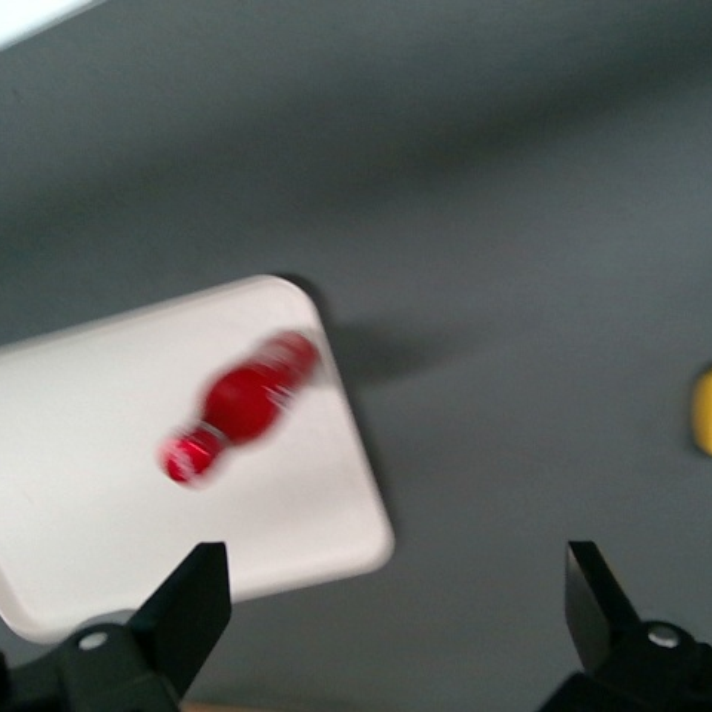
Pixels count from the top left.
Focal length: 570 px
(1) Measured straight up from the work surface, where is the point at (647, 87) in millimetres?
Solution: ~0 mm.
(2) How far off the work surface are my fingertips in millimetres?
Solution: ~307 mm.
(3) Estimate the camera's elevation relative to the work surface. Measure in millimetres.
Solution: ~444 mm.
